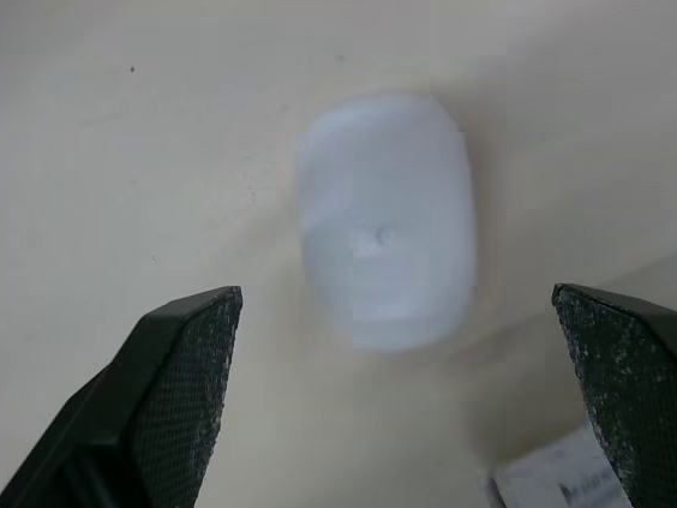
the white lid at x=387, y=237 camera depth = 11.8 centimeters
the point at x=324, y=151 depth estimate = 12.2 centimeters
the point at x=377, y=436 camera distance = 12.3 centimeters
